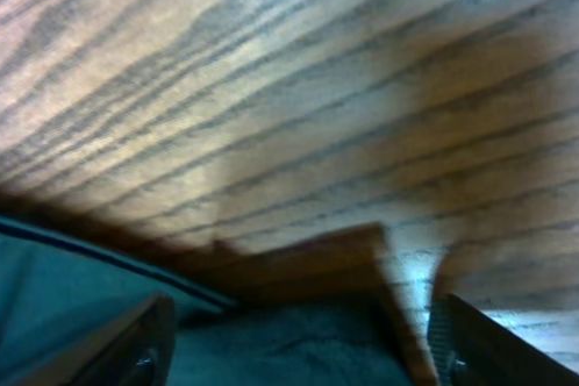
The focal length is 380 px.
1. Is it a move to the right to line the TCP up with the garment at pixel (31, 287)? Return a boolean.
false
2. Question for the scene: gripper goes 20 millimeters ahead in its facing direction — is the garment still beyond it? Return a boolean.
true
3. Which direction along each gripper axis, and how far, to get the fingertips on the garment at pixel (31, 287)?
103 millimeters left, 27 millimeters down, 40 millimeters forward
